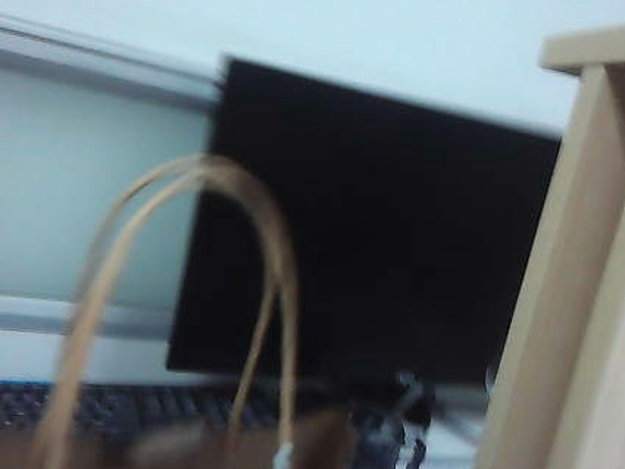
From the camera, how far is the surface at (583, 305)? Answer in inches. 11.0in
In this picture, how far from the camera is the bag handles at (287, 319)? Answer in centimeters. 70.4cm
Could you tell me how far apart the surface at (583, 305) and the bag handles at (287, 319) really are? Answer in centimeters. 45.1cm
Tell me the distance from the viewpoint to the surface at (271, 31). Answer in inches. 29.0in
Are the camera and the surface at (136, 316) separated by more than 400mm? Yes
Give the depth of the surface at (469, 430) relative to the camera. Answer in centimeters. 83.1cm
